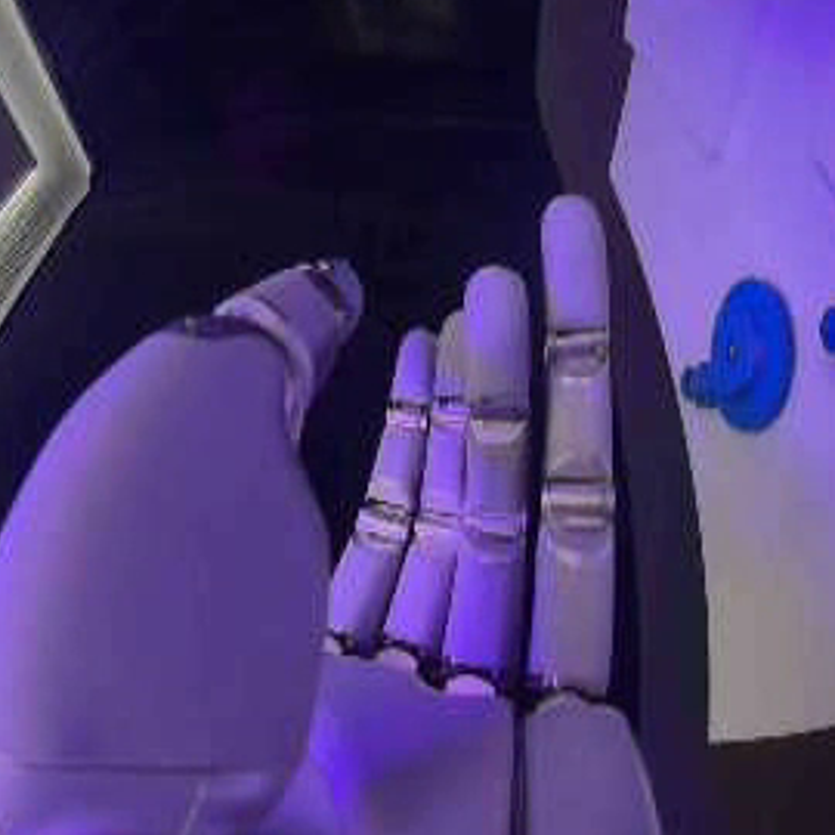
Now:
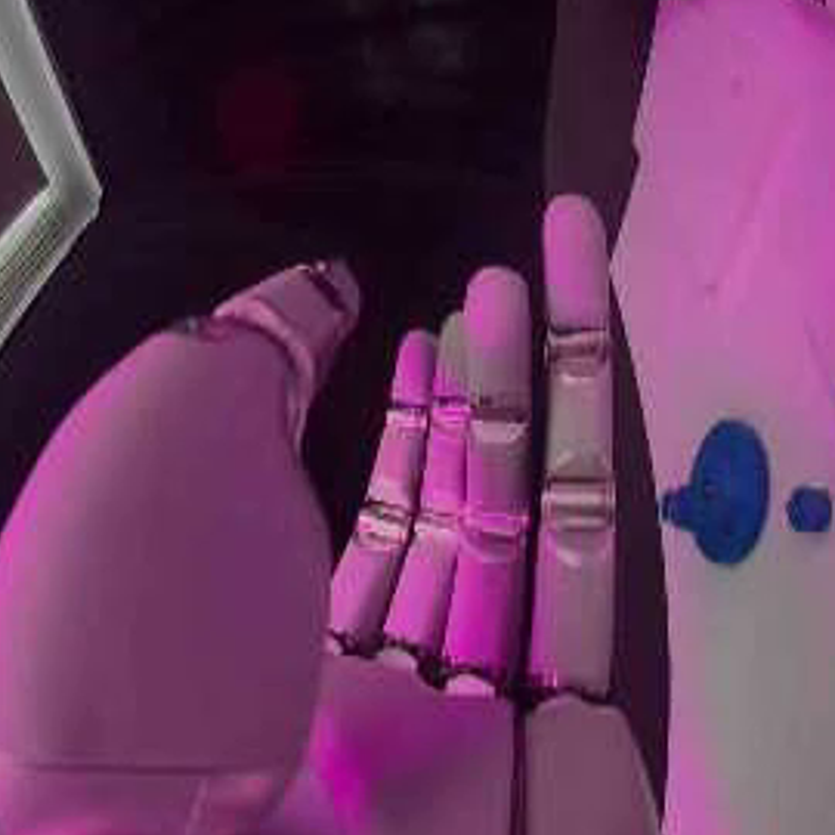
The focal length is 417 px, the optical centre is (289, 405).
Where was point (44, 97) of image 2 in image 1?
[31, 79]
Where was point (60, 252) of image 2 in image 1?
[53, 230]
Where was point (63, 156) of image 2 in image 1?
[50, 134]
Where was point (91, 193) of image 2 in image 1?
[81, 169]
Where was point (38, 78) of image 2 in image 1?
[24, 61]
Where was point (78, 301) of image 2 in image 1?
[73, 278]
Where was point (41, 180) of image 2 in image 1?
[29, 160]
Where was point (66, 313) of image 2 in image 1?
[61, 291]
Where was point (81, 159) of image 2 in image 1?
[69, 135]
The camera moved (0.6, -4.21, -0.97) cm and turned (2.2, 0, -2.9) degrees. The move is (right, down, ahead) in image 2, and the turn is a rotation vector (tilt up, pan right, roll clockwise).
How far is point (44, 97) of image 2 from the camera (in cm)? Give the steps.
In image 1: (31, 79)
Lens distortion: too large to triangulate
Estimated depth ~ 114.7 cm
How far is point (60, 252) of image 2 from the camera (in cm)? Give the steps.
In image 1: (53, 230)
Lens distortion: too large to triangulate
Estimated depth ~ 131.7 cm
